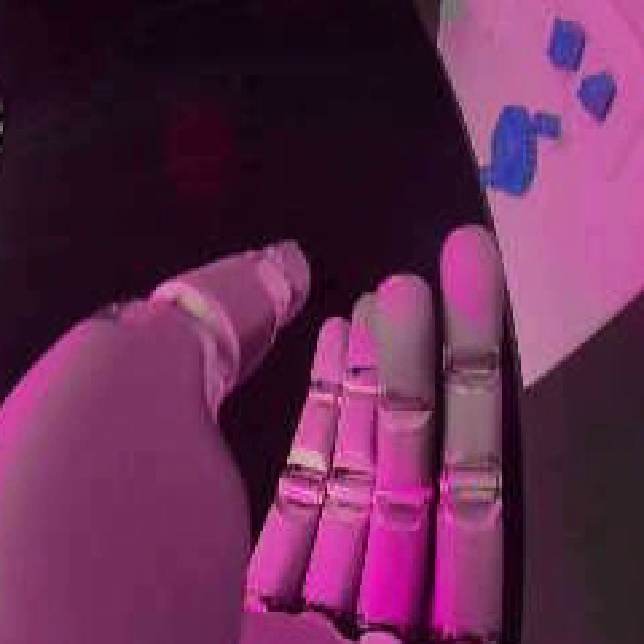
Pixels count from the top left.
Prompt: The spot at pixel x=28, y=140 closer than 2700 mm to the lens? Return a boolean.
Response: True

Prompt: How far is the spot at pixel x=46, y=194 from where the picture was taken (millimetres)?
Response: 1089 mm

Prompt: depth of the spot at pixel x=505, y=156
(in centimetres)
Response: 29.1 cm

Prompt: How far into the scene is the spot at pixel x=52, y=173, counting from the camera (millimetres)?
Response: 1123 mm

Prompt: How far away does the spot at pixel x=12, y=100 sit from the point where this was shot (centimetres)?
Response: 138.9 cm

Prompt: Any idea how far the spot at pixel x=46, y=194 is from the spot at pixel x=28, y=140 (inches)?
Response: 16.4 in

